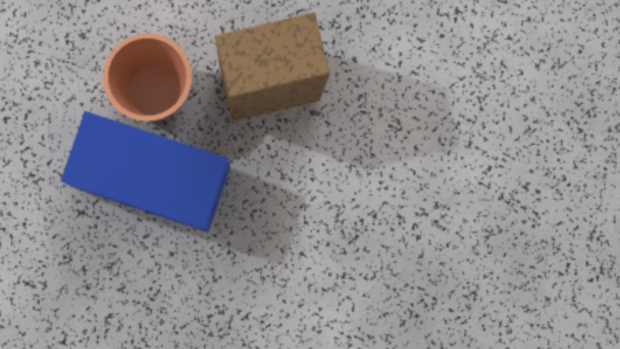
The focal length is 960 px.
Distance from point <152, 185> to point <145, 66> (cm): 8.4 cm
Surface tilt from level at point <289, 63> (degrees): 0°
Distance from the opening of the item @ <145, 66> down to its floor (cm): 4.0 cm
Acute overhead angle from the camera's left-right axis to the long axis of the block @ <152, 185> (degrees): 18°
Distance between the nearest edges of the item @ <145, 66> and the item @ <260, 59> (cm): 1.6 cm
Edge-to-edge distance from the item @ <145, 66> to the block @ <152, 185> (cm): 0.4 cm
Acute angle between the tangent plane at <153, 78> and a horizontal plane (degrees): 0°
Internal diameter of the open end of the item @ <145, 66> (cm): 4.3 cm
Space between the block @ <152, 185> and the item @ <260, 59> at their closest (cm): 2.6 cm
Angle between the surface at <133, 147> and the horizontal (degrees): 0°
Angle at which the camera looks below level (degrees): 83°
